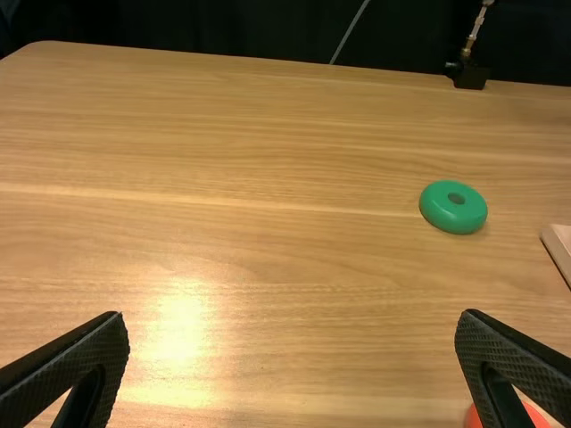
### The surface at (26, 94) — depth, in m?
0.423

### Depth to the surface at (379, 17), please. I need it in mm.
642

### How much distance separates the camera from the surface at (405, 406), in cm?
19.7

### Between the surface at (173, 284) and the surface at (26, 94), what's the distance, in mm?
358

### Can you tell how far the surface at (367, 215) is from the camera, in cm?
31.3

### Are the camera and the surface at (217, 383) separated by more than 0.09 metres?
Yes.

